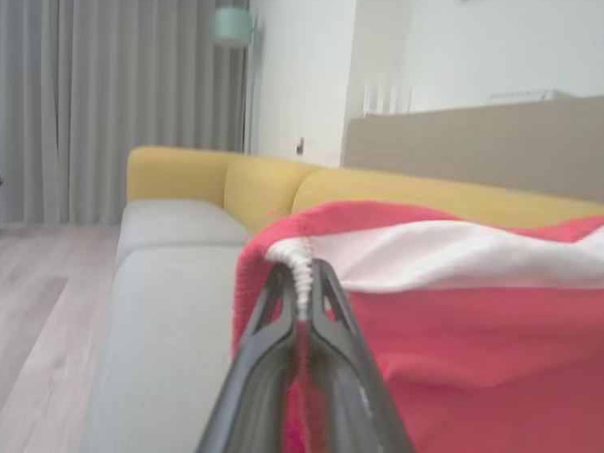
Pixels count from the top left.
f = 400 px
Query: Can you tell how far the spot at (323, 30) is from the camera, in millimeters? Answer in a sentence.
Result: The range from the camera to the spot at (323, 30) is 2018 millimeters.
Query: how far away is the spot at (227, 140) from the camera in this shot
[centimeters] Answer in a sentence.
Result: Seen from the camera, the spot at (227, 140) lies at a depth of 354.0 centimeters.
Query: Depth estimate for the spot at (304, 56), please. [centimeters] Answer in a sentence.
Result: The distance between the lens and the spot at (304, 56) is 224.0 centimeters.
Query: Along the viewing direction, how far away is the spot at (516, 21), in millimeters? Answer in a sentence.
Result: The spot at (516, 21) sits 1282 millimeters from the camera.
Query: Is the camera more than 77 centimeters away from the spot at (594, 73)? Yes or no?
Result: yes
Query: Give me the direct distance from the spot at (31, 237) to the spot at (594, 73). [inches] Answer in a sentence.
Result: The direct distance between the spot at (31, 237) and the spot at (594, 73) works out to 122.8 inches.
